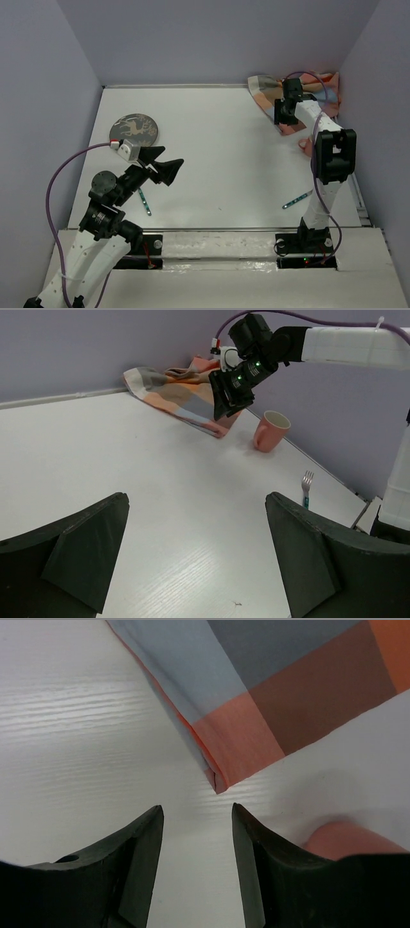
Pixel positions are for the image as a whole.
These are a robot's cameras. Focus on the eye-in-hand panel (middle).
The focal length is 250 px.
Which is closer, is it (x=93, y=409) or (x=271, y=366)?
(x=271, y=366)

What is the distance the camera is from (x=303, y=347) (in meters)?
0.42

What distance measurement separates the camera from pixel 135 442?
23.57 inches

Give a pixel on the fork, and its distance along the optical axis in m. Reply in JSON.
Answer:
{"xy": [306, 485], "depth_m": 0.683}

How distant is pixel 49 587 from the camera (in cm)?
7.6

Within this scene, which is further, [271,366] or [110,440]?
[110,440]

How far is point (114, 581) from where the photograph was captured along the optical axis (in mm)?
377

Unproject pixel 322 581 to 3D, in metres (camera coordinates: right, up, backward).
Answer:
(0.037, -0.036, -0.079)

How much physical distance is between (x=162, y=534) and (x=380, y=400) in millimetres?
662

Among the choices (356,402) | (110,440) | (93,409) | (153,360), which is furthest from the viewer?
(153,360)

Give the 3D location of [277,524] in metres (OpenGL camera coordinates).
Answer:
(0.036, -0.030, -0.130)

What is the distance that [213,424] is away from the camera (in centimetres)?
75.1

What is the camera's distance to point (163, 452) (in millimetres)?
606

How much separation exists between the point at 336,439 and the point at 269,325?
0.43 m

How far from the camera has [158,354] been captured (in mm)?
774

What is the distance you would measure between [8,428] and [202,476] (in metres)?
0.42

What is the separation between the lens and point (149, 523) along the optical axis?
18.22 inches

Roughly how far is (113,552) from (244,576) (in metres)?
0.37
